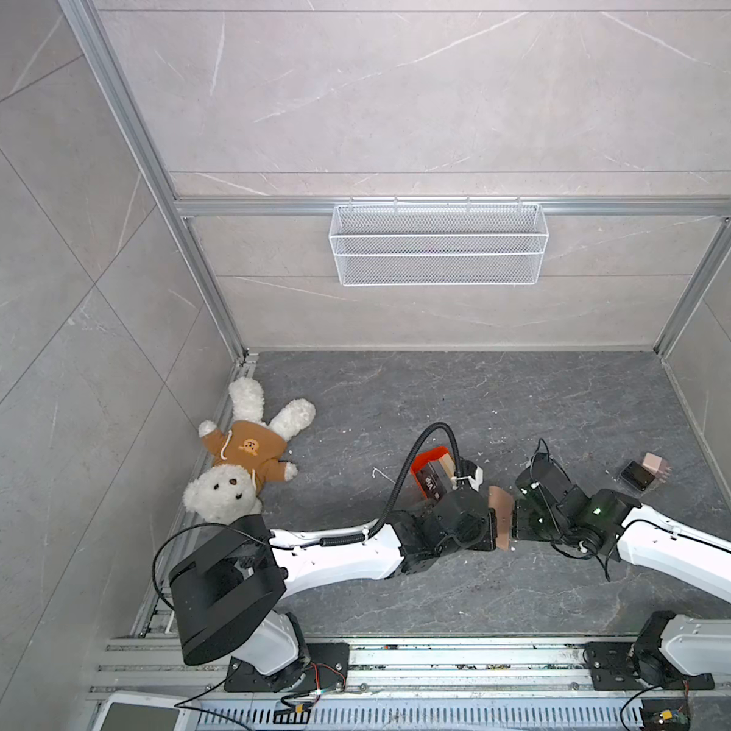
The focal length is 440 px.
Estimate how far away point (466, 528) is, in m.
0.64
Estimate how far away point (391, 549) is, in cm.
56.8
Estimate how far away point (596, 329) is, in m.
1.22
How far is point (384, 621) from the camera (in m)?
0.80
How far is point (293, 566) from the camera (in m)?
0.46
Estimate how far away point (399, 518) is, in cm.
62.4
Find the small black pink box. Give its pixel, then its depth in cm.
(641, 476), 96.0 cm
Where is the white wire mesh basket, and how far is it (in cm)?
(493, 257), 100.4 cm
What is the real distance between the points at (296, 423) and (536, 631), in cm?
64.2
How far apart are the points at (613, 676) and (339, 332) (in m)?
0.98
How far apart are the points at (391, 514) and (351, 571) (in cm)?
10.3
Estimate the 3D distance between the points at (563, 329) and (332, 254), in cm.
65.7
